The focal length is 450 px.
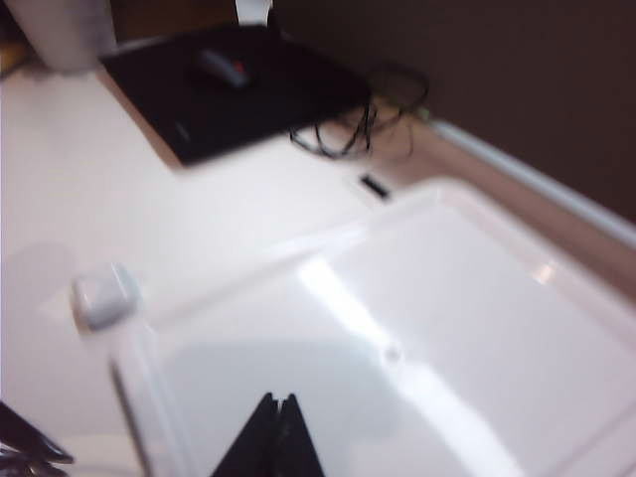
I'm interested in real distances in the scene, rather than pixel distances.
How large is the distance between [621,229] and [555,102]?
0.136 m

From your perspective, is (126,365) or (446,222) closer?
(126,365)

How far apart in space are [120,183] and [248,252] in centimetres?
19.7

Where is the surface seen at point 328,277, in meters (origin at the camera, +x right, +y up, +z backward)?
(0.004, -0.036, -0.401)

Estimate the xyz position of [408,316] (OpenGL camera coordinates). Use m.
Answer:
(0.069, -0.065, -0.367)

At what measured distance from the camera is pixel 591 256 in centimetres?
40.9

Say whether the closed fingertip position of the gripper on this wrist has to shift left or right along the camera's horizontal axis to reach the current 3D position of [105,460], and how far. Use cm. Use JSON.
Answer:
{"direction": "left", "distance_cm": 13.1}

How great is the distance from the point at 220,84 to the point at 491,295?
467 millimetres

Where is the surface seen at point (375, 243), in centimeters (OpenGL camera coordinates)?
(4.9, -0.7, -43.1)

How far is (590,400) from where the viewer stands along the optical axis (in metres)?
0.311

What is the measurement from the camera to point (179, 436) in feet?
0.986

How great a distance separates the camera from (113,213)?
18.68 inches

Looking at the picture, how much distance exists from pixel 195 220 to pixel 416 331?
0.815ft

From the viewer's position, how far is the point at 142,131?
601 millimetres

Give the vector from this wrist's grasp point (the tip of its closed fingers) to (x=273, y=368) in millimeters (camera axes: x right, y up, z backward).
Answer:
(-28, -60, -240)

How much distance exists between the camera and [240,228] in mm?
452

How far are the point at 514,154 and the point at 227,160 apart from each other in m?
0.327

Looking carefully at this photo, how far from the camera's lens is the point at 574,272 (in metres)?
0.397

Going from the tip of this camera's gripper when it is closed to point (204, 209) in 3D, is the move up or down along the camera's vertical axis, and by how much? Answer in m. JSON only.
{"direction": "up", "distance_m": 0.067}

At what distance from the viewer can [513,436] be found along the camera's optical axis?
294mm

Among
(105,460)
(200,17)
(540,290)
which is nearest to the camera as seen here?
(105,460)

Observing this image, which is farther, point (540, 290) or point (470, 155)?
point (470, 155)

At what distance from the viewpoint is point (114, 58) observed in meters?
0.725

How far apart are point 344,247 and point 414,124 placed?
0.252 meters

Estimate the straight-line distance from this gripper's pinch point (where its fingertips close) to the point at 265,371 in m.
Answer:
0.249

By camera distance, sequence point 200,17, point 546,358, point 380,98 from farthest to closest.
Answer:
point 200,17
point 380,98
point 546,358

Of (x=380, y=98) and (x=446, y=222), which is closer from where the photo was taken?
(x=446, y=222)
